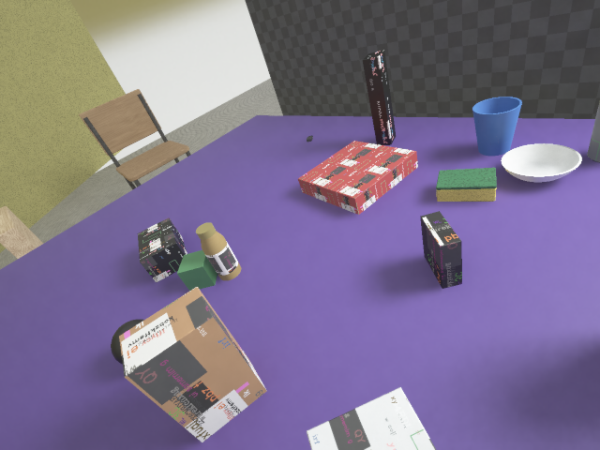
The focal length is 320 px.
Q1. What's the camera depth reading for the box at pixel (190, 365)?
1: 20.3 cm 2: 32.1 cm 3: 50.5 cm
A1. 2: 32.1 cm

Q2. Tell me the depth offset from the surface at (168, 436) to the sponge at pixel (467, 185).
1: 9.3 cm 2: 15.6 cm
A2. 2: 15.6 cm

Q3. How far off is the bottle at pixel (218, 252) from whoever took this picture?
1: 54.9 cm 2: 15.5 cm 3: 8.2 cm 4: 29.2 cm
A3. 1: 54.9 cm

Q4. The surface at (166, 195) farther than the surface at (325, 192) by?
1: 7.9 cm 2: 31.7 cm 3: 15.8 cm 4: 63.6 cm
A4. 2: 31.7 cm

